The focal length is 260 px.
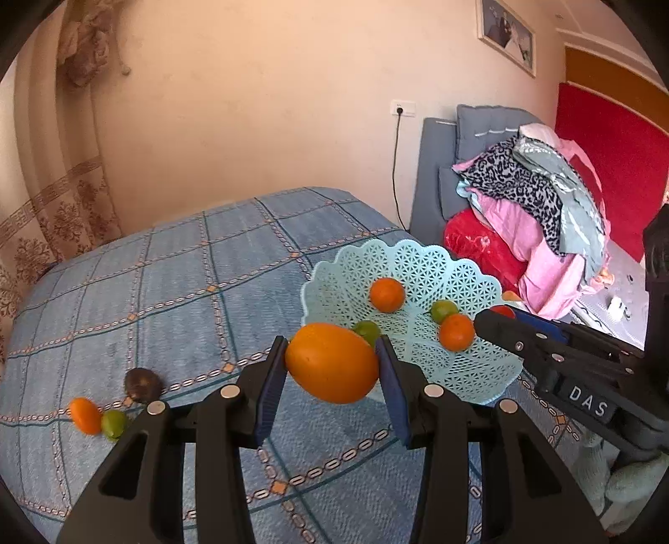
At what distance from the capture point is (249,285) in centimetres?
32.3

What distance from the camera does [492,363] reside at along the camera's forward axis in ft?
0.639

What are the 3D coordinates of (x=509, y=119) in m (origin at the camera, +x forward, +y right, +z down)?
(1.230, 1.254, -1.108)

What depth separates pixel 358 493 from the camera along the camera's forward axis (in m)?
0.144

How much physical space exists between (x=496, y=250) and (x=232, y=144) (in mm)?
1378

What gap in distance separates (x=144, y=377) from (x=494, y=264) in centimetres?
140.1

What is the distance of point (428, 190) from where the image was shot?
146.2 cm

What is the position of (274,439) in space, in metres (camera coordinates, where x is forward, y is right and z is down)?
(0.180, -0.048, 0.136)

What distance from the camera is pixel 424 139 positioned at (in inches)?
52.75

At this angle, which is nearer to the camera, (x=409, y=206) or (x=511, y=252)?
(x=511, y=252)

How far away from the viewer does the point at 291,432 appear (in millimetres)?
186

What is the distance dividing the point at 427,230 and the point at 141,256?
1576mm

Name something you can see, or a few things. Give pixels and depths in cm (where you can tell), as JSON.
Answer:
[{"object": "blue checked bedspread", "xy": [176, 301], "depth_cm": 29.6}, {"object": "large orange fruit", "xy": [331, 362], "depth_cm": 10.2}, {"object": "dark brown fruit", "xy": [143, 384], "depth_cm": 18.3}, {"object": "green fruit", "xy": [113, 424]}, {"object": "small orange", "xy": [85, 415]}]

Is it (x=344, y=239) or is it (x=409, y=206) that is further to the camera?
(x=409, y=206)

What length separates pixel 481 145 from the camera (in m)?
1.219

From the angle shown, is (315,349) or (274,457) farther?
(274,457)

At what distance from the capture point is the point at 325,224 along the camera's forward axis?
43.0 cm

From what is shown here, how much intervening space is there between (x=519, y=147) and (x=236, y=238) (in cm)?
148.6
